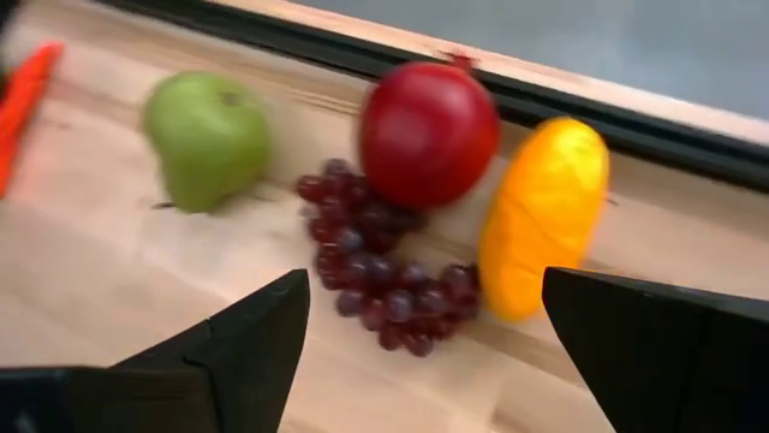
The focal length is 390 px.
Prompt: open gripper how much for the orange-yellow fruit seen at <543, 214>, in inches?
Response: Approx. 2.0 in

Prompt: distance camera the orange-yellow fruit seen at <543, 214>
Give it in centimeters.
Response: Approx. 18.5 cm

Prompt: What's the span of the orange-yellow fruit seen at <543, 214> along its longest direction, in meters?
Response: Approx. 0.110 m

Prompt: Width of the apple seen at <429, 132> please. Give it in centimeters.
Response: Approx. 7.4 cm

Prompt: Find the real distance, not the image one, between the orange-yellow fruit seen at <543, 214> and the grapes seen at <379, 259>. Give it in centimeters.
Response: Approx. 8.9 cm

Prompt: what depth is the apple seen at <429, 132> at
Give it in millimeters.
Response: Approx. 190 mm

